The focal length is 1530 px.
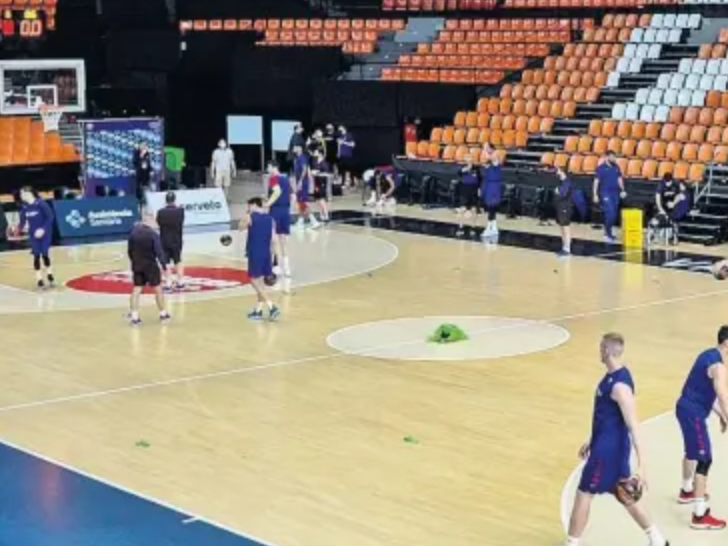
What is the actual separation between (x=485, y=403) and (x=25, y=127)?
2236 centimetres

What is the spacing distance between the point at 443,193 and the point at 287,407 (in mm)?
18494

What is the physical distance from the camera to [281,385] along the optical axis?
16214 mm

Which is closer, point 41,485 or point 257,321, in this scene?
point 41,485

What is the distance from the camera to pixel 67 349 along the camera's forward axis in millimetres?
18101

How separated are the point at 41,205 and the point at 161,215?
2.38m

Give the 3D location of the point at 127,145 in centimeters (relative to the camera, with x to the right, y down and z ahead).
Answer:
(-501, -271, 3214)

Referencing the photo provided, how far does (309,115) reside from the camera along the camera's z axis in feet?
129

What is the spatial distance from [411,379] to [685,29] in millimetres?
20761

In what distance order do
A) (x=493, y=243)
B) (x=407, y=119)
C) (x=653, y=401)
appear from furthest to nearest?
1. (x=407, y=119)
2. (x=493, y=243)
3. (x=653, y=401)

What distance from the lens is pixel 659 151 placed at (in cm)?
3070

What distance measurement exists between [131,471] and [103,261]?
42.7 feet

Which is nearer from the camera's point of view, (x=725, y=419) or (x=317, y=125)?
(x=725, y=419)

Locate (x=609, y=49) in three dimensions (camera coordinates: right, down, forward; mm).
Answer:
(5613, -5149, 35602)

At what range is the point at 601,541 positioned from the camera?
11.2 m

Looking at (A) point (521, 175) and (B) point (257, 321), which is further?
(A) point (521, 175)

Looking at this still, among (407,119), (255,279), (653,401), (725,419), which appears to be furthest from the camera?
(407,119)

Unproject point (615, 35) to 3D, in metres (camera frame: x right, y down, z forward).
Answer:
(5.83, -5.55, 36.11)

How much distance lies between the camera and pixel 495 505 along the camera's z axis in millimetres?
12063

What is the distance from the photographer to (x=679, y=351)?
18019 mm

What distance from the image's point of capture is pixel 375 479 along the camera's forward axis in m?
12.8

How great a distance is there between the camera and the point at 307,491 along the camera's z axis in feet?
40.9

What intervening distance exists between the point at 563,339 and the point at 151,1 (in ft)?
79.7
